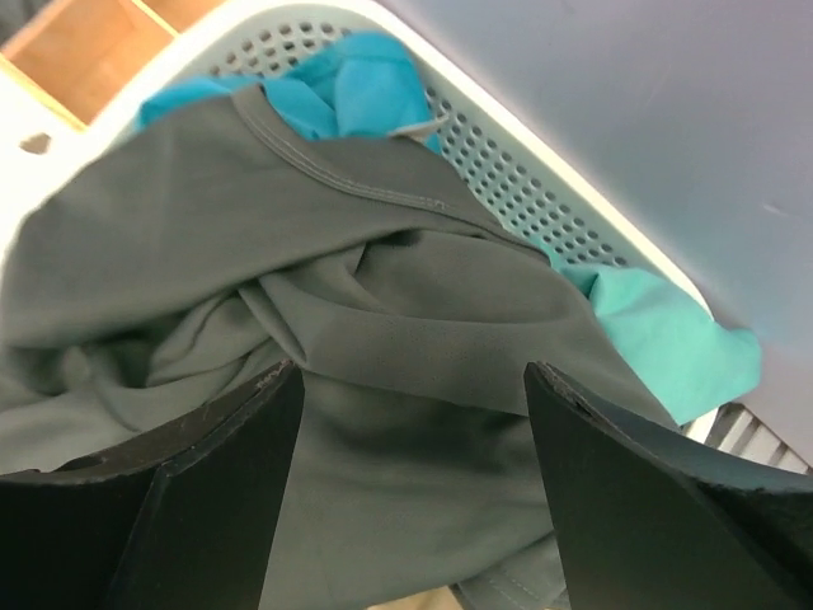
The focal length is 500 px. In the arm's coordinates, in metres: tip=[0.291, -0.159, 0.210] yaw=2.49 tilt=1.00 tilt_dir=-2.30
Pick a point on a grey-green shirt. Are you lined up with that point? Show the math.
Grey-green shirt: pixel (381, 343)
Going straight down, the gripper lands at: (401, 372)
Offset right in the picture ≈ -0.007 m
Offset up in the picture ≈ 0.011 m
Picture right, in the arm's axes = (cos(yaw), sin(yaw)) = (cos(2.49), sin(2.49)) = (-0.795, 0.606)
Picture up, in the arm's axes = (-sin(yaw), cos(yaw)) = (-0.606, -0.795)
Move = offset right · picture right + offset up · picture up = -0.007 · (-0.795, 0.606) + 0.011 · (-0.606, -0.795) = (-0.001, -0.013) m
Goal = tip + move = (0.291, -0.159) + (-0.001, -0.013) = (0.290, -0.172) m
Distance to move = √((-0.001)² + (-0.013)²) = 0.013 m
Lined up (within 0.02 m)? 0.013 < 0.02, so yes
